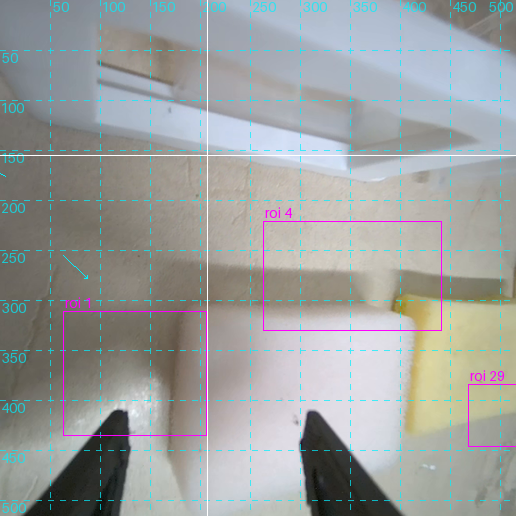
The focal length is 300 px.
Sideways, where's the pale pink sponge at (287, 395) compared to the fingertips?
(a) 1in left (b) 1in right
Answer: b
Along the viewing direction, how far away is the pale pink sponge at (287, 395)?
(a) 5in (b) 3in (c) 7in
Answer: a
